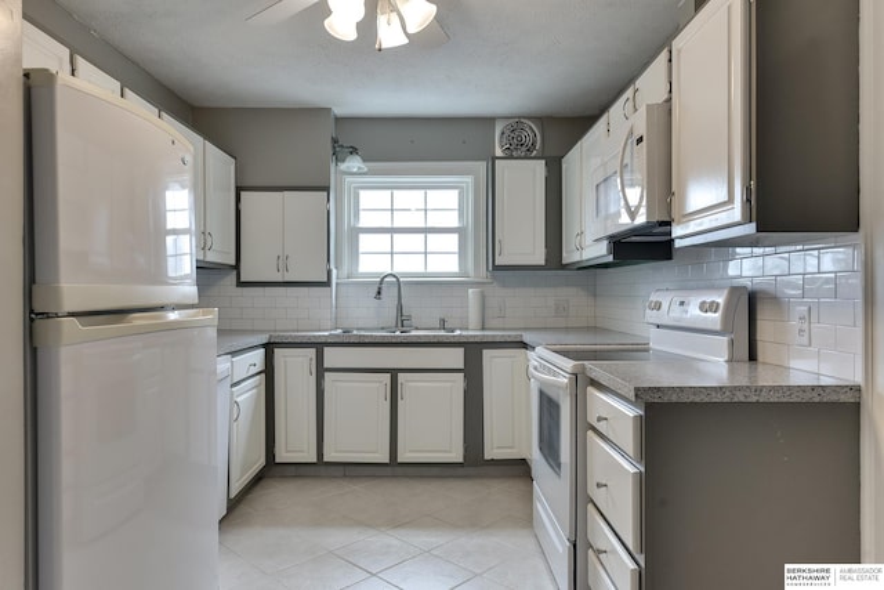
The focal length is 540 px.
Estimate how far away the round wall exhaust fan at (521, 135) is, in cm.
380.1
